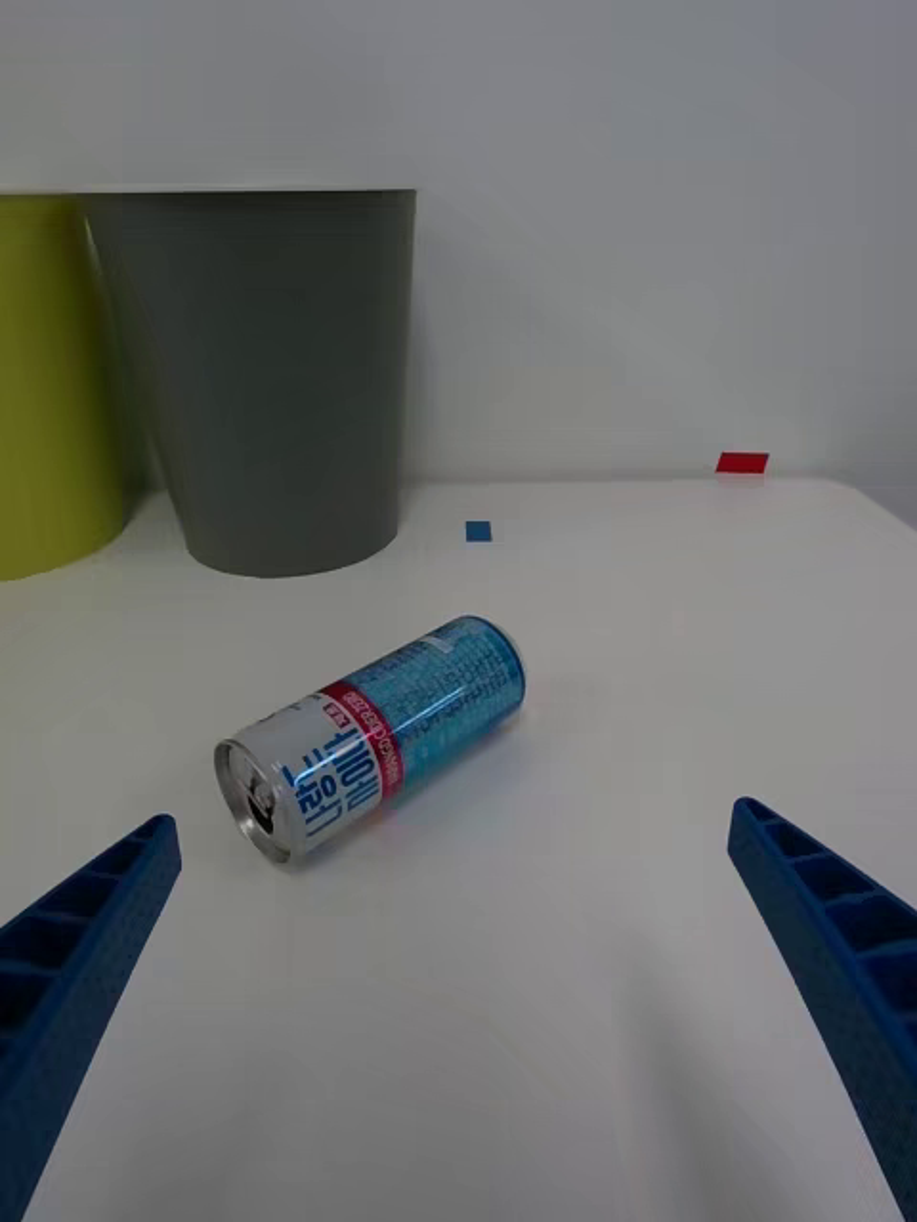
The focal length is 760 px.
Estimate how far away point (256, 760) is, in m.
0.268
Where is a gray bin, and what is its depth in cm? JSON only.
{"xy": [268, 371], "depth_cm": 42.6}
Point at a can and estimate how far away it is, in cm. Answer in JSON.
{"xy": [291, 783], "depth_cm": 26.6}
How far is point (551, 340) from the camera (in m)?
0.604
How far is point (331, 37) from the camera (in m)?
0.494
